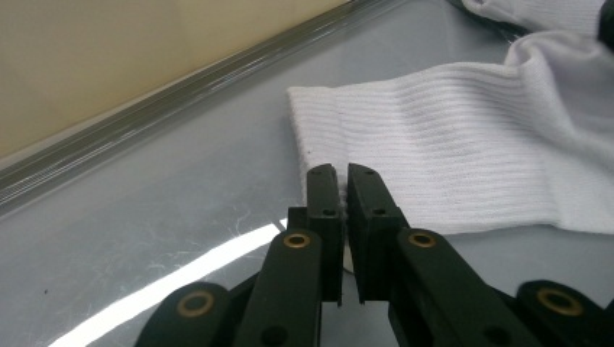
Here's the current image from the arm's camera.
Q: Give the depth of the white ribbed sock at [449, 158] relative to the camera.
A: 4.4 in.
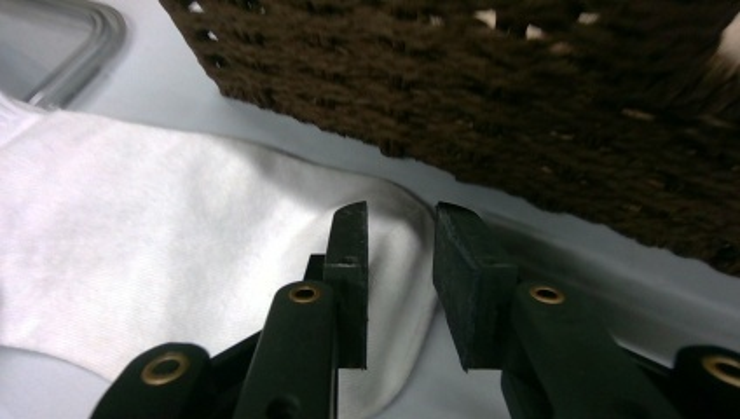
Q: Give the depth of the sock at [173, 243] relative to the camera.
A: 5.1 in.
